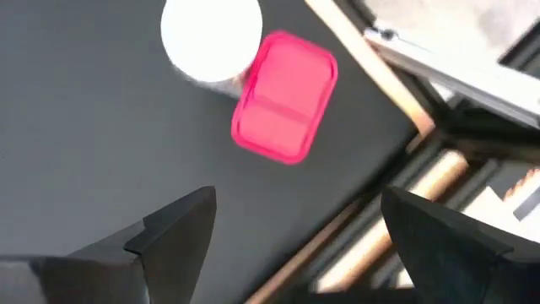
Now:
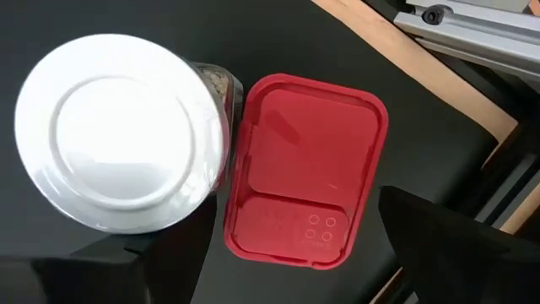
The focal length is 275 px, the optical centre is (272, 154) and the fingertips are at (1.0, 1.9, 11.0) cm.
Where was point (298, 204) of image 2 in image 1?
[278, 115]
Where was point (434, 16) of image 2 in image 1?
[387, 35]
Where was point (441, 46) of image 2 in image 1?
[391, 58]
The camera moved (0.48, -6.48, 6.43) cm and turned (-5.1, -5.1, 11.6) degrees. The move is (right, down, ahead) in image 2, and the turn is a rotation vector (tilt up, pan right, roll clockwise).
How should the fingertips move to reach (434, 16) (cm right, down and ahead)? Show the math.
Match in image 1: (387, 35)
Lens distortion: small
Without the rotation = (387, 35) rotated by (5.1, 5.1, -11.6) degrees = (392, -26)
Parallax in x = 392 − 434 = -42 px
Pixels from centre = 392 − 272 = 120 px
Depth = (focal length × move right − pixels from centre × move ahead) / parallax = (275 × 0.48 − 120 × 6.43) / (-42) = (132 − 771.6) / (-42) = -639.6 / (-42) = 15.2 cm
Right of the camera ≈ 9.1 cm
Down from the camera ≈ -7.8 cm
From the fingertips = (right, down, depth) − fingertips = (9.1, -7.8, 15.2) − (1.0, 1.9, 11.0) = (8.1, -9.7, 4.2) cm
Is that point where the fingertips would close? no
